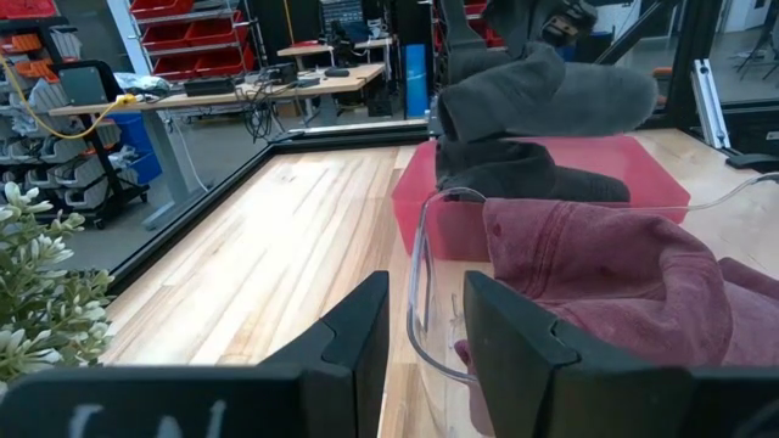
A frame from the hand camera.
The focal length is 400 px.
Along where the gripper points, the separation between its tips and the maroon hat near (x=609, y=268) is 11.1cm.
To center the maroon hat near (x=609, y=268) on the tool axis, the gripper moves 11.6cm to the right and 4.8cm down.
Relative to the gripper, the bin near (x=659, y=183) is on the right.
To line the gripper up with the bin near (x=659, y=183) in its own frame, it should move 24.9cm to the right and 3.8cm down.
